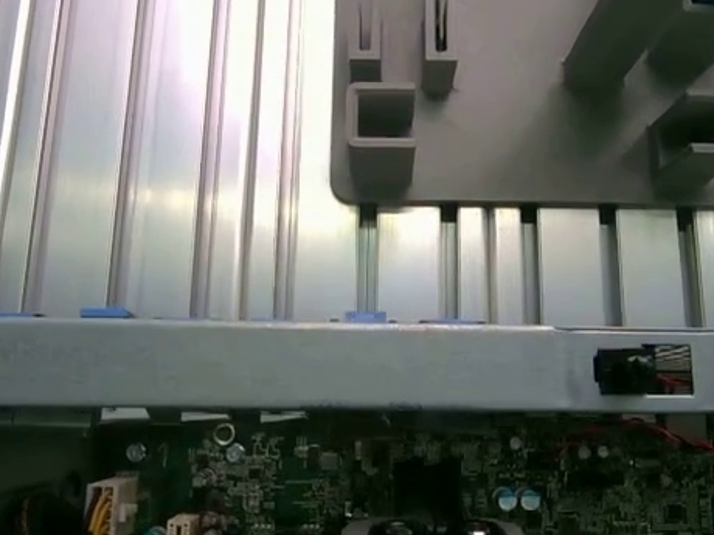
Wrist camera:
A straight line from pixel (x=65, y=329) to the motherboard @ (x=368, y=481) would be 17cm long.
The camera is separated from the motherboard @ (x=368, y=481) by 25cm.
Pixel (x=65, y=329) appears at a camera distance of 12cm.
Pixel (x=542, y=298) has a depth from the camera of 29cm.
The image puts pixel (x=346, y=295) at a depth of 29cm.
